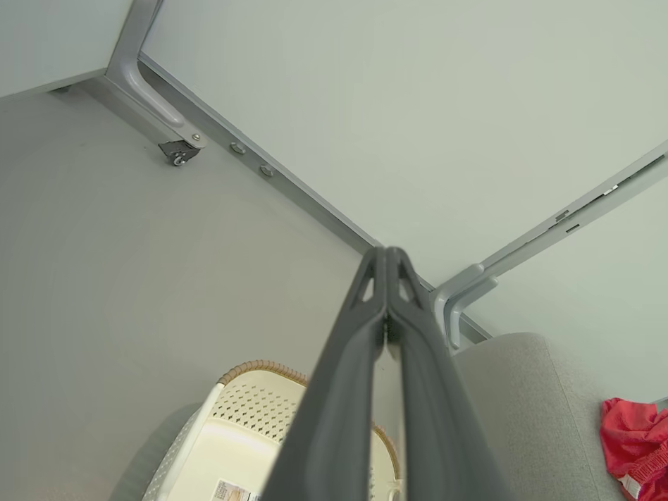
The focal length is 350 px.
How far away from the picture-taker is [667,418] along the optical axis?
460 millimetres

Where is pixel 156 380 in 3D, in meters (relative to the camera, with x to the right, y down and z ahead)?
(-0.242, 0.179, 0.504)

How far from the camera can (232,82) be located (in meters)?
0.743

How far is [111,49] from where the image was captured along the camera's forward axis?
0.616 m

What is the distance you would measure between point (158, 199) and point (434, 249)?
0.648 metres

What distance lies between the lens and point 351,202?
872mm

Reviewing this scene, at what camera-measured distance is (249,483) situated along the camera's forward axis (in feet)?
1.613

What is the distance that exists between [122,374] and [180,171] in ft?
1.359

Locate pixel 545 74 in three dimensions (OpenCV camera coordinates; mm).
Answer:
(411, -345, 614)

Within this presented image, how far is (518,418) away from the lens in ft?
1.860

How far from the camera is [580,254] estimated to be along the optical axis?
83.8cm

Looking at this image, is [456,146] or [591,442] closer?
[591,442]

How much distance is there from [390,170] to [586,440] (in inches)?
24.80

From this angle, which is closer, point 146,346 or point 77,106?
point 146,346

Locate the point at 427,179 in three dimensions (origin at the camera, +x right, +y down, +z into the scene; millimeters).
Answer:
(222, -168, 795)

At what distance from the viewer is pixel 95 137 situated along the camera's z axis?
0.656 metres

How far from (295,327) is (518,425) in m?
0.438

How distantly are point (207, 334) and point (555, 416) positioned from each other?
1.929 ft

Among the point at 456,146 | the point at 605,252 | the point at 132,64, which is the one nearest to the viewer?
the point at 132,64

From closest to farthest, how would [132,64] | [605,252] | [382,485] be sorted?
1. [382,485]
2. [132,64]
3. [605,252]

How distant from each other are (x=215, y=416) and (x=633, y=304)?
1111 millimetres

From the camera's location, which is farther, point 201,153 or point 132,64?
point 201,153

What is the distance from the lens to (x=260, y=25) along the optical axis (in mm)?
664
